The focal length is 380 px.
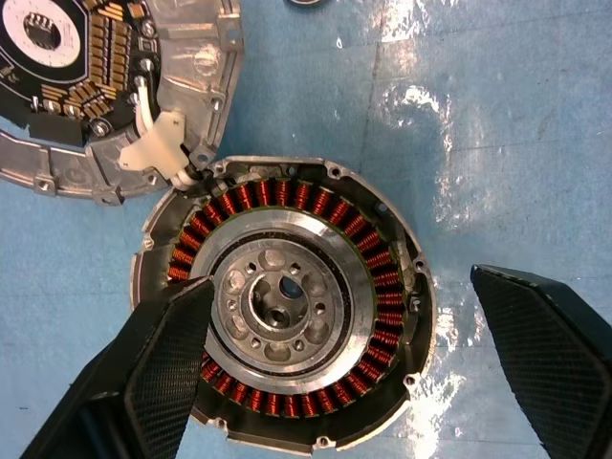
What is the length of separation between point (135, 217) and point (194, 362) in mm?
88

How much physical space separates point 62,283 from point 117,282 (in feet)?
0.10

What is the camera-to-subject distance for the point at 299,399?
12.2cm

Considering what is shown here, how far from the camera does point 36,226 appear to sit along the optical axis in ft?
0.54

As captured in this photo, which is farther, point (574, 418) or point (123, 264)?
point (123, 264)

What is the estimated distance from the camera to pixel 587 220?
12.2cm

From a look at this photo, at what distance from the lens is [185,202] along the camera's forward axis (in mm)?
121

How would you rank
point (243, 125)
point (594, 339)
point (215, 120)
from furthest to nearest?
point (243, 125) → point (215, 120) → point (594, 339)

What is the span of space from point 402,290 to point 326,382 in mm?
38

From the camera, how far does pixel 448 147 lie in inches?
4.95

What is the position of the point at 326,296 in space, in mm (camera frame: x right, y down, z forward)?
(6, 20, 114)

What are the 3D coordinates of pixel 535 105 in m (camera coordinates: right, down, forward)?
(0.073, -0.040, 0.118)

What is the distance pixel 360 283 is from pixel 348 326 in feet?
0.05

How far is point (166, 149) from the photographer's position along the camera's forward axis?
0.10 meters

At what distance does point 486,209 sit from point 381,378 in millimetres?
66

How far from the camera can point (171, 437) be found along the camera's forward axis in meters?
0.07

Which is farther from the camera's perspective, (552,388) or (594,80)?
(594,80)

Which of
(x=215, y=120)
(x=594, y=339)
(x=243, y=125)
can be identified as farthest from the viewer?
(x=243, y=125)

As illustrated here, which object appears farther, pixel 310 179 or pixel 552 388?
pixel 310 179

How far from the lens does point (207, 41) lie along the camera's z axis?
0.10 m

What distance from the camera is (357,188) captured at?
111 millimetres

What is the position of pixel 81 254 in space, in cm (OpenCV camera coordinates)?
(-9.8, 1.1, 16.4)

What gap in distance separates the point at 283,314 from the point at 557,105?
0.355 ft
